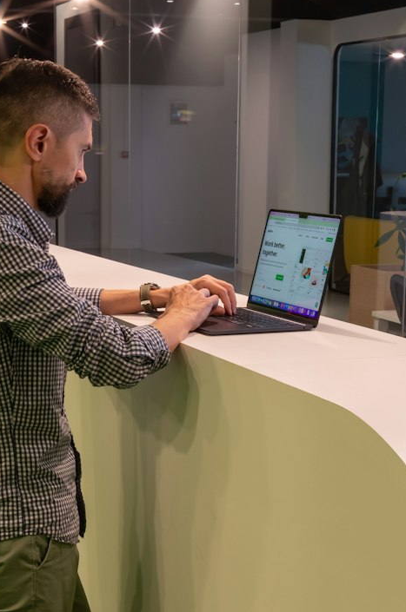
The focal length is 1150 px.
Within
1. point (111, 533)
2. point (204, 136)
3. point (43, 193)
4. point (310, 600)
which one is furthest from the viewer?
point (204, 136)

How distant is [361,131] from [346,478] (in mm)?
4381

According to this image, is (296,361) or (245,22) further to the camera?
(245,22)

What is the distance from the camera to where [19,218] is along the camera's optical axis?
211 centimetres

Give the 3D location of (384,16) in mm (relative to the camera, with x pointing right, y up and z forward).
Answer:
(823, 1317, 5411)

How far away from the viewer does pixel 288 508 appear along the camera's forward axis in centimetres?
178

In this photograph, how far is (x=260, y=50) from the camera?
6788mm

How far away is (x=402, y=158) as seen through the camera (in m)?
5.23

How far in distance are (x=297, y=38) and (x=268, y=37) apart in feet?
0.74

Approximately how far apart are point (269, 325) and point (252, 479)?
474 mm

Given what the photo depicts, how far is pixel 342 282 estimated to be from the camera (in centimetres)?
386

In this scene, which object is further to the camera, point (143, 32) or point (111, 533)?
point (143, 32)

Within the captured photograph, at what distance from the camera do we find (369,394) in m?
1.67

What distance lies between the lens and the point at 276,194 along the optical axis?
272 inches

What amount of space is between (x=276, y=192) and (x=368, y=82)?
135 cm

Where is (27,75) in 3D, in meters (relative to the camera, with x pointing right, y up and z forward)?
(-0.32, 0.42, 2.12)

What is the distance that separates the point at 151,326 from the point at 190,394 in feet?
0.49

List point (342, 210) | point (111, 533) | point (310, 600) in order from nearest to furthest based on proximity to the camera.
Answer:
point (310, 600) < point (111, 533) < point (342, 210)

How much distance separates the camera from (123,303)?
2471 mm

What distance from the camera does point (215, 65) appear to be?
7260 mm

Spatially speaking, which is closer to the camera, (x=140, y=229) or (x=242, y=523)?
(x=242, y=523)

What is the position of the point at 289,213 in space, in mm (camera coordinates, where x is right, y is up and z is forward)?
(171, 183, 2331)

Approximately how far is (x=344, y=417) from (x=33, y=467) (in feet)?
2.36
